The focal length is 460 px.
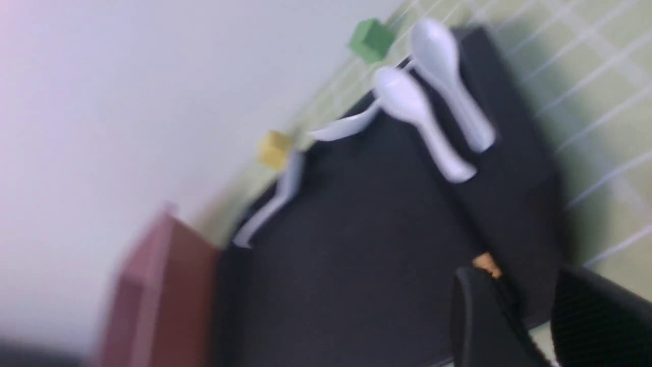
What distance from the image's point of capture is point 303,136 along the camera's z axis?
59.8cm

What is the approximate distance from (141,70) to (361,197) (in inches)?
14.15

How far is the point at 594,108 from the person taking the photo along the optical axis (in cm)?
28.5

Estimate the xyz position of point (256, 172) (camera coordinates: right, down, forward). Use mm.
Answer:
(-114, -29, 669)

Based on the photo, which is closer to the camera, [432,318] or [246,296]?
[432,318]

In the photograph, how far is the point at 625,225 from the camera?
0.238m

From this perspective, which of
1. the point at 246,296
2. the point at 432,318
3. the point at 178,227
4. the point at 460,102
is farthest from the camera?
the point at 178,227

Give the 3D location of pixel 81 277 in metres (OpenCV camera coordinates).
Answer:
(-0.492, 0.166, 0.897)

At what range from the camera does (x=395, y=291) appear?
34.6cm

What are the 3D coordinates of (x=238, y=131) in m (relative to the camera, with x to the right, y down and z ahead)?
(-0.142, -0.088, 0.673)

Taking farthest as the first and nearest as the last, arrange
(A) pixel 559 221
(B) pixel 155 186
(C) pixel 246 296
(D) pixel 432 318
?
(B) pixel 155 186, (C) pixel 246 296, (D) pixel 432 318, (A) pixel 559 221

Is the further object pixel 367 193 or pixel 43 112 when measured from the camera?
pixel 43 112

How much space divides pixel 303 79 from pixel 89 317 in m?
0.746

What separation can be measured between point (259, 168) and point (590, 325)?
0.601 metres

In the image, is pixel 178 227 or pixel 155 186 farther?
pixel 155 186

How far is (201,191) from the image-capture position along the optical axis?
29.64 inches

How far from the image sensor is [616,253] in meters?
0.235

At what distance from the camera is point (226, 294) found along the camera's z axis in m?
0.544

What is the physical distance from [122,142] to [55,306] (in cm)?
49.7

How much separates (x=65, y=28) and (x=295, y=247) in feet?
1.257

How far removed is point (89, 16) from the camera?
0.546 meters

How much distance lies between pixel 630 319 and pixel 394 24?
0.508 metres

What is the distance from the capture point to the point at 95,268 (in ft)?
2.893
